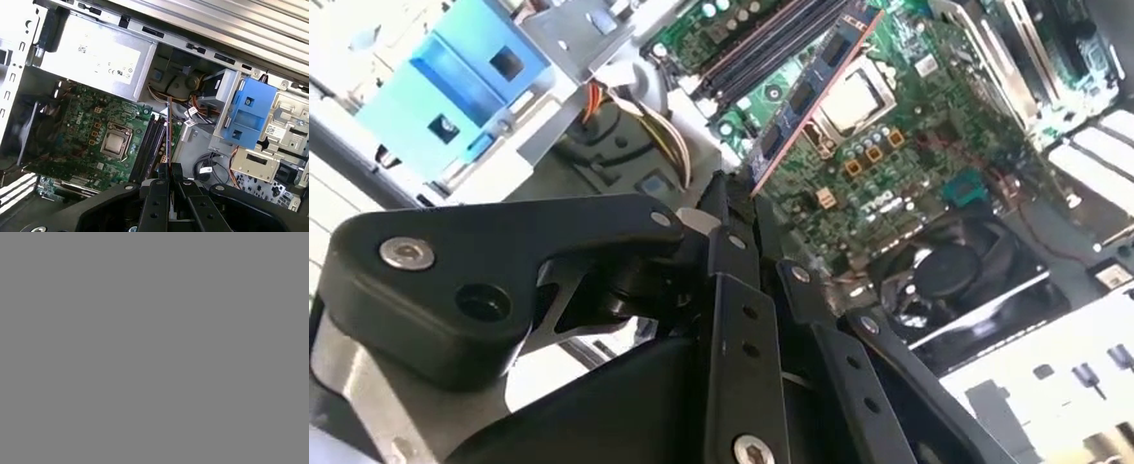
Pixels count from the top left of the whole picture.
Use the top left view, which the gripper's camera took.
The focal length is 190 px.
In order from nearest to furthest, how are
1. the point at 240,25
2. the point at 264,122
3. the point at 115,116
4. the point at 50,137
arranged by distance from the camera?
the point at 240,25 → the point at 264,122 → the point at 50,137 → the point at 115,116

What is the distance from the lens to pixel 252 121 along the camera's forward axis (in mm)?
240

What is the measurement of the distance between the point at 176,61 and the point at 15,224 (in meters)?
0.365

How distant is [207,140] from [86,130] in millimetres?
256

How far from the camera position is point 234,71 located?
239 millimetres

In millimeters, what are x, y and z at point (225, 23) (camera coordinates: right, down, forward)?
(81, -109, 218)

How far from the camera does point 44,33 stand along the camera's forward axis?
0.733 ft

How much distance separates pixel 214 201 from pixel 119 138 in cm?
30.1

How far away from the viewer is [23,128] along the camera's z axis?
0.247 m

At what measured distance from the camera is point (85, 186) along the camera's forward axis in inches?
12.94

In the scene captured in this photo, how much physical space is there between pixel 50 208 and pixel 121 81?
31.0 cm

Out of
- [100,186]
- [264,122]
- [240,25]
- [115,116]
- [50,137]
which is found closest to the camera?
[240,25]

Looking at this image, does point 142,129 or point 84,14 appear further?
point 142,129

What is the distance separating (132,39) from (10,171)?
261 mm

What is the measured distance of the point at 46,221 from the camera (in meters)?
0.078

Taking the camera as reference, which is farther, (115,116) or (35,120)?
(115,116)

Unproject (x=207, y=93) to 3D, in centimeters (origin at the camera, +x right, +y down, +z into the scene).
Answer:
(8.0, -3.7, 28.7)

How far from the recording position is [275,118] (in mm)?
244

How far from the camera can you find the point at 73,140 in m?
0.391

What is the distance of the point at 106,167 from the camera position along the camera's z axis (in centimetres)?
39.7

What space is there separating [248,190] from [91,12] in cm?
38.5

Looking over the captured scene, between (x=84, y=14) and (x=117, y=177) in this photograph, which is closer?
(x=84, y=14)

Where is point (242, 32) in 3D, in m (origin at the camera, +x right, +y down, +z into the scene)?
(0.102, -0.099, 0.219)
